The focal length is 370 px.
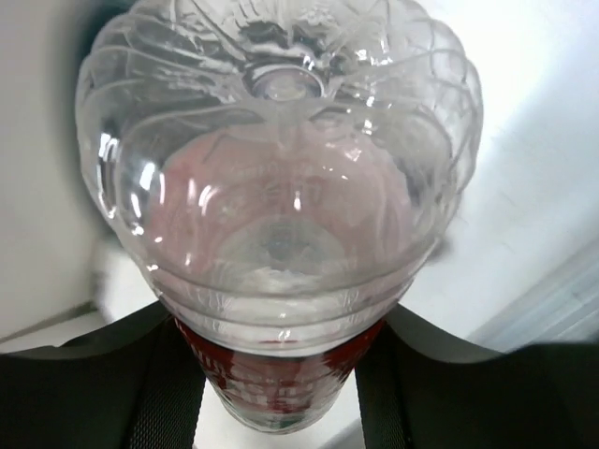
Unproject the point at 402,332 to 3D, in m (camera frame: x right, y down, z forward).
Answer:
(0.023, 0.023, 0.082)

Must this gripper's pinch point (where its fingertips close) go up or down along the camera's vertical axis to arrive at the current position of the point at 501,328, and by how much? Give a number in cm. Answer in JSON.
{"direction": "down", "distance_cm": 9.1}

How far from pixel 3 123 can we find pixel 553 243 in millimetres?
797

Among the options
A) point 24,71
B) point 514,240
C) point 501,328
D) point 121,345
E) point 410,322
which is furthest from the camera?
point 24,71

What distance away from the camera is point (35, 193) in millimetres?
729

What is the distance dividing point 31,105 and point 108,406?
2.394 feet

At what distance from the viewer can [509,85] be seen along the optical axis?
33.5 centimetres

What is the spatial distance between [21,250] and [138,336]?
930 millimetres

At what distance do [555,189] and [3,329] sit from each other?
1.205 m

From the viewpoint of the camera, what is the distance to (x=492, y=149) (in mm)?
357

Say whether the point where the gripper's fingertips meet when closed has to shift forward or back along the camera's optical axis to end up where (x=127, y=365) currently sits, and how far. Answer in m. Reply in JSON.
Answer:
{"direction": "back", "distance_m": 0.083}

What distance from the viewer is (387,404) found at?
0.268 ft

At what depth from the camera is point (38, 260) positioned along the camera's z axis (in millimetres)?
861

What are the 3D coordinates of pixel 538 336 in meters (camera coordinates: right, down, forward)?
(0.249, 0.111, 0.378)

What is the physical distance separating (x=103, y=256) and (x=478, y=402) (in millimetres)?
1044

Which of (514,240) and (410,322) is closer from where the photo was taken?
(410,322)

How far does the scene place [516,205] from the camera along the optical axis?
35.9 centimetres

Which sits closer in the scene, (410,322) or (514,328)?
(410,322)

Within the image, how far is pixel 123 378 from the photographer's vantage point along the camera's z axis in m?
0.065

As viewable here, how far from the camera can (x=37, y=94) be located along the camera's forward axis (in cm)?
60.5

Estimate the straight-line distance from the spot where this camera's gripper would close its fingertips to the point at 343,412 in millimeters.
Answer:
511

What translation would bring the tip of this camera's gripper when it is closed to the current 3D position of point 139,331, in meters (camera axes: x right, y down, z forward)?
(-0.029, 0.006, -0.068)

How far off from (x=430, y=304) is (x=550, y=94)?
0.250m

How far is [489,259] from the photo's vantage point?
38.7 centimetres

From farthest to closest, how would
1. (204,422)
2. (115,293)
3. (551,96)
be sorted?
(115,293) > (204,422) > (551,96)

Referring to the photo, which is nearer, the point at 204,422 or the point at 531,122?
the point at 531,122

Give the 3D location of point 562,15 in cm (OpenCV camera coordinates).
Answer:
(21.8, -17.8, 30.1)
